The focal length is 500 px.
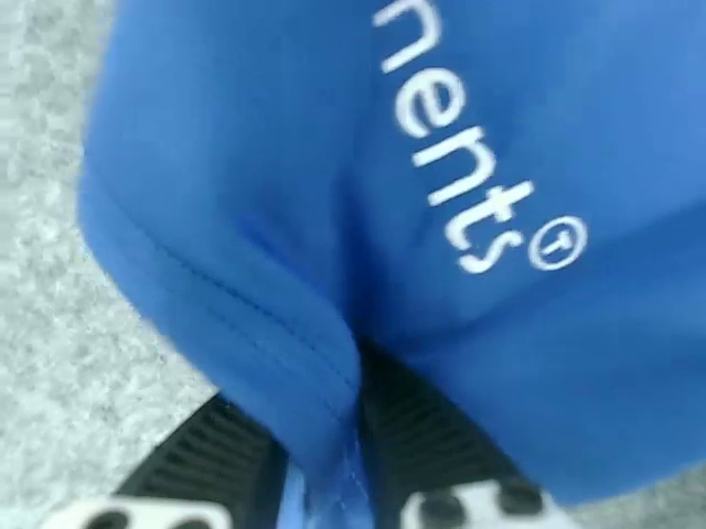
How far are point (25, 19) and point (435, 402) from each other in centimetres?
11.5

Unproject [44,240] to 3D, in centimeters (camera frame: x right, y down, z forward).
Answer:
(-7.2, -0.6, 11.7)

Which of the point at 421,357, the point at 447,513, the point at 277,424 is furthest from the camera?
the point at 421,357

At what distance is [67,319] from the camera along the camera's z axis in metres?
0.12

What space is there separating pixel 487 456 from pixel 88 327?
0.321 ft

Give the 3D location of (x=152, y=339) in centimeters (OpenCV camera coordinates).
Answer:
(-4.9, 1.9, 12.4)

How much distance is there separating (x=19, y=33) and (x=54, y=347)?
7.3 centimetres

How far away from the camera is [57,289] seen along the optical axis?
0.12m

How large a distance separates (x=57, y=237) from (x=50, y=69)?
0.04 m

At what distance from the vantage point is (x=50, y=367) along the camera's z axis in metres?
0.13

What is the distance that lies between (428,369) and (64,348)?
9.2 cm

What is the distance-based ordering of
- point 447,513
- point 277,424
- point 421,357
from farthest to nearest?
point 421,357
point 277,424
point 447,513

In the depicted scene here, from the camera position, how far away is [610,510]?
132 mm

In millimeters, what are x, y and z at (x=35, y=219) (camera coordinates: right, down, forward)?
(-73, -11, 115)

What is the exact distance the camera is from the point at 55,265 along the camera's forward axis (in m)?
0.12

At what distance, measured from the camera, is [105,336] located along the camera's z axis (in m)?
0.12

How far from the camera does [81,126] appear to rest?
0.354 ft

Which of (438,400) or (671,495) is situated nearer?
(438,400)

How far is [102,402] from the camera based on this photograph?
0.431 ft

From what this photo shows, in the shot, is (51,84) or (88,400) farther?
(88,400)

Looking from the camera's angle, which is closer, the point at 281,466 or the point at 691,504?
the point at 281,466

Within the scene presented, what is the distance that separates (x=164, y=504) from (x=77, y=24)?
93mm

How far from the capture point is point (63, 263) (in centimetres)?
11.9
